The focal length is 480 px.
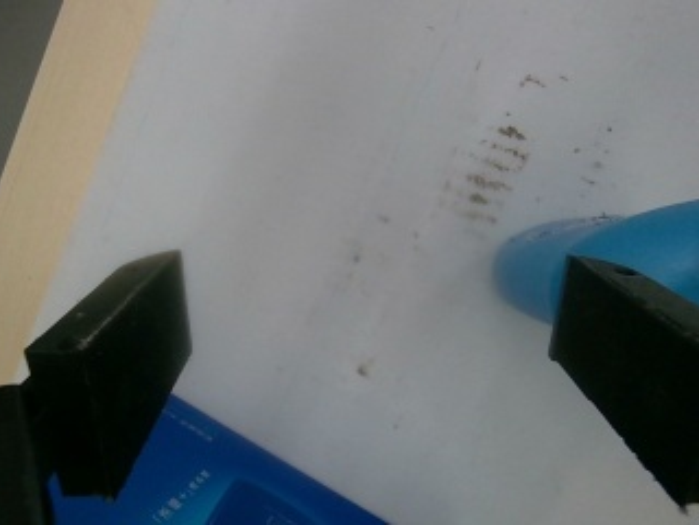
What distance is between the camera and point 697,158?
286 millimetres

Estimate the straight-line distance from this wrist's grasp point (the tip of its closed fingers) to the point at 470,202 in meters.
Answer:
0.211

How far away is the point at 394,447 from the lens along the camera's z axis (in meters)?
0.319

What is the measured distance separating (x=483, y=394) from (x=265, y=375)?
14.7cm

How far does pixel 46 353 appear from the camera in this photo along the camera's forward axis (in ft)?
0.219

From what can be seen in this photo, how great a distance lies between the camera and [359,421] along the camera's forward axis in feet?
1.057

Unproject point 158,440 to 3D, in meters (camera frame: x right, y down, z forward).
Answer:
(-0.119, 0.111, 0.288)

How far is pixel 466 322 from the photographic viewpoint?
0.309m

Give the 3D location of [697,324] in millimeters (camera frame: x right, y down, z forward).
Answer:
(50, 9, 71)

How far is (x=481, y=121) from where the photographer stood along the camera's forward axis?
0.994ft

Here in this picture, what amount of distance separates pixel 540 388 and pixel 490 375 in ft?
0.102

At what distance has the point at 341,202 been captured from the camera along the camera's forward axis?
0.319m

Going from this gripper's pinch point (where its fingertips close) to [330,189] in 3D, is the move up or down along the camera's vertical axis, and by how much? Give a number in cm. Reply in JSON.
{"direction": "up", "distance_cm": 5.7}

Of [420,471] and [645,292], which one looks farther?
[420,471]

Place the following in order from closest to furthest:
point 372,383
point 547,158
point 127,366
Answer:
point 127,366 < point 547,158 < point 372,383

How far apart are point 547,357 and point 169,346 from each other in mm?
264

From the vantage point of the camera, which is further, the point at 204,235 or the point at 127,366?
the point at 204,235

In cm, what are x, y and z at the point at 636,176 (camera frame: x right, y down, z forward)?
(17.1, -5.2, 29.1)

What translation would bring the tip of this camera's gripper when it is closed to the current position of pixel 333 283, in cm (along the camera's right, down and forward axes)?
(-1.5, 0.6, 20.8)

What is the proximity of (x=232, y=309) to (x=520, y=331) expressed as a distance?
193 mm

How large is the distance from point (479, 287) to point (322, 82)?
17.1 centimetres

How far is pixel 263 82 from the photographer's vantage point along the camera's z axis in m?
0.324

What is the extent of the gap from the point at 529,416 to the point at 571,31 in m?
0.239

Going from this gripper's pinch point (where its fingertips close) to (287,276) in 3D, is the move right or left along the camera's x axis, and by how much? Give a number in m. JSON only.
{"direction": "left", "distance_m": 0.047}

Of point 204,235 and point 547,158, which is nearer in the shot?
point 547,158

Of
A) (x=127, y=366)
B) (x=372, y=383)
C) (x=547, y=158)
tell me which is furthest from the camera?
(x=372, y=383)

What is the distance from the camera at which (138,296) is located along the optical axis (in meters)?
0.084
